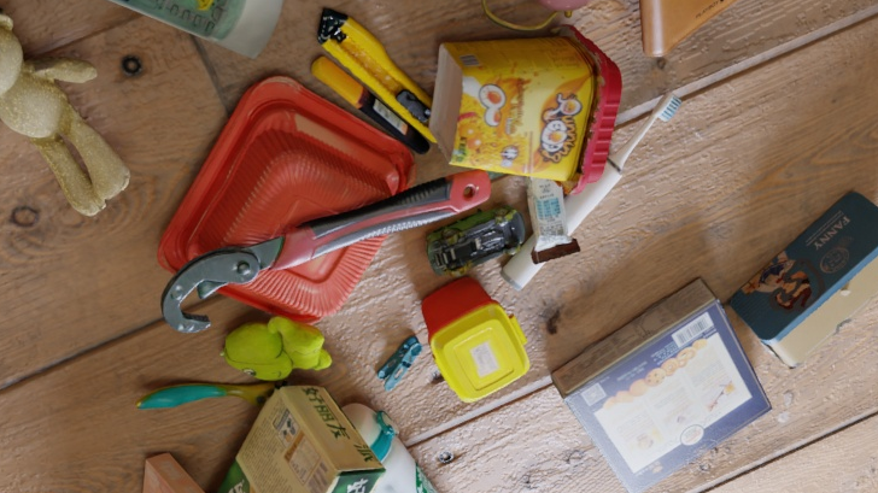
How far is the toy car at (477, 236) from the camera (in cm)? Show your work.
Opposite edges: (427, 258), (525, 221)
Real size parallel to the image plane: about 9.1 cm
Apparent size = sqrt((525 - 427)^2 + (258 - 221)^2) = 105 px
Focal length: about 1110 px
Distance = focal length * real size / apparent size = 1110 * 9.1 / 105 = 96.2 cm
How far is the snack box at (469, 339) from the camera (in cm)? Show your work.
Opposite edges: (444, 284), (501, 388)
Real size parallel to the image plane: about 10.7 cm
Apparent size = sqrt((501 - 444)^2 + (388 - 284)^2) = 119 px
Distance = focal length * real size / apparent size = 1110 * 10.7 / 119 = 99.8 cm
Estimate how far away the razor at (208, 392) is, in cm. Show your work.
Opposite edges: (142, 398), (273, 391)
Real size parallel to the image plane: about 11.7 cm
Apparent size = sqrt((273 - 142)^2 + (398 - 391)^2) = 131 px
Distance = focal length * real size / apparent size = 1110 * 11.7 / 131 = 99.1 cm
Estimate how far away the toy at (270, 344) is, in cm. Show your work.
Opposite edges: (224, 359), (324, 336)
Real size parallel to the image plane: about 8.8 cm
Apparent size = sqrt((324 - 224)^2 + (359 - 336)^2) = 103 px
Distance = focal length * real size / apparent size = 1110 * 8.8 / 103 = 94.8 cm
